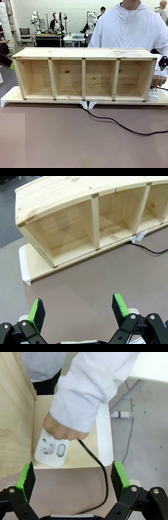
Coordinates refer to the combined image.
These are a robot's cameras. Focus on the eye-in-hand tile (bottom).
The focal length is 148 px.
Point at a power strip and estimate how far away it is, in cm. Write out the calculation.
Location: (52, 452)
Edges: (37, 444), (67, 453)
Apparent size = sqrt((67 - 37)^2 + (453 - 444)^2) = 31 px
Physical size ≈ 7.2 cm
Distance from the camera = focal length * physical size / apparent size = 148 * 7.2 / 31 = 34.4 cm
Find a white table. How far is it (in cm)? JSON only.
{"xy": [166, 353], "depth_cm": 55.9}
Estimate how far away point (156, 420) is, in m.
1.414
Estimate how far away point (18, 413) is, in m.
0.252
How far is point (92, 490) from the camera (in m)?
0.402
